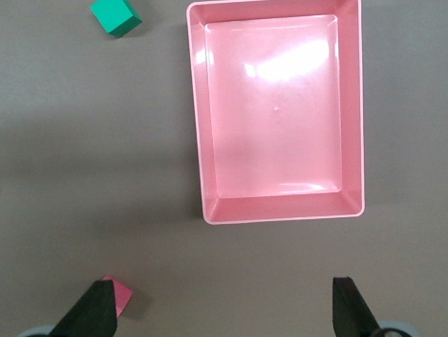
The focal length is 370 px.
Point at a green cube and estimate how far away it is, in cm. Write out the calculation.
Location: (114, 11)
Edge pixels: (101, 24), (130, 3)
Size in pixels = sqrt((130 - 101)^2 + (24 - 3)^2) = 36 px
Physical size ≈ 5.4 cm
Depth = focal length * physical size / size in pixels = 370 * 5.4 / 36 = 55.5 cm
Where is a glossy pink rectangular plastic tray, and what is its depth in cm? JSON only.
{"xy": [277, 60], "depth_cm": 61.3}
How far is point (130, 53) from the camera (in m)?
0.619
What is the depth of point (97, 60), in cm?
62.2
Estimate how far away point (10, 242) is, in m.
0.679
